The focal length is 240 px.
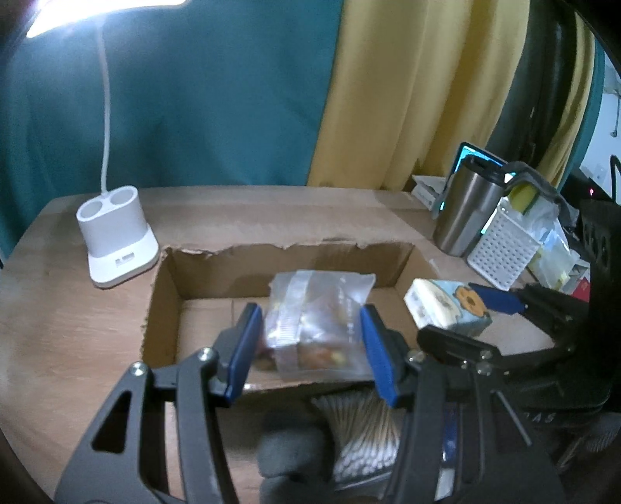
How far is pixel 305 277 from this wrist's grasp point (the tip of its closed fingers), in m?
0.020

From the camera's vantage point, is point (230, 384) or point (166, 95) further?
point (166, 95)

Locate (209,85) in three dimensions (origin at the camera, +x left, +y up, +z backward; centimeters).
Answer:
(14.8, 24.9, -27.0)

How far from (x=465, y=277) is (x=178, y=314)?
39.8 cm

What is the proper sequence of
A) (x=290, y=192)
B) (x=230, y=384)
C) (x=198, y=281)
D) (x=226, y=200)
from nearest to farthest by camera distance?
1. (x=230, y=384)
2. (x=198, y=281)
3. (x=226, y=200)
4. (x=290, y=192)

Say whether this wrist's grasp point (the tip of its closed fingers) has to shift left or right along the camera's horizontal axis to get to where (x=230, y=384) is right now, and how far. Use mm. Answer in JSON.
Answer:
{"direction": "left", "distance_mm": 25}

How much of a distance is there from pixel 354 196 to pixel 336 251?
0.872ft

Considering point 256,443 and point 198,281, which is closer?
point 256,443

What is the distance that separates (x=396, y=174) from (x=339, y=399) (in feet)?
1.548

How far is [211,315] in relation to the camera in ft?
0.693

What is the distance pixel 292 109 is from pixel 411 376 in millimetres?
388

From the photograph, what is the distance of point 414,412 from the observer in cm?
5.0

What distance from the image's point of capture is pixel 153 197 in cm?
35.3

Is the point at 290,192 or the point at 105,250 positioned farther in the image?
the point at 290,192

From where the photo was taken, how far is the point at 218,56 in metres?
0.238

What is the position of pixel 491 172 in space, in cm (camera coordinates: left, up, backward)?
(-26.9, 11.5, -25.6)

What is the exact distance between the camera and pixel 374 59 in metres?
0.272

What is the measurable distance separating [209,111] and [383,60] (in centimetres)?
28.8

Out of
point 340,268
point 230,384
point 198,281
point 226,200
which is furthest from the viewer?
point 226,200

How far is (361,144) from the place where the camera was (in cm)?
40.0

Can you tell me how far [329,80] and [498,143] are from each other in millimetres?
556

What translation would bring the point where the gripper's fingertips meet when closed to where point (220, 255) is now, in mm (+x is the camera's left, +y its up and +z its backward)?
(76, 31, -67)

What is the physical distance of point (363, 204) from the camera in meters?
0.438

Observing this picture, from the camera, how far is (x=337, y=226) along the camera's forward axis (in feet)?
1.221

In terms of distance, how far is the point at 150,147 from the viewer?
314mm

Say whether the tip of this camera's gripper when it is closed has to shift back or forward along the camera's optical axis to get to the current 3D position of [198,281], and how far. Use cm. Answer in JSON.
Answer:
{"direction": "forward", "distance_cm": 7.7}

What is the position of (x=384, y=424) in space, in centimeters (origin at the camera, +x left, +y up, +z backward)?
(-5.5, -12.5, -13.2)
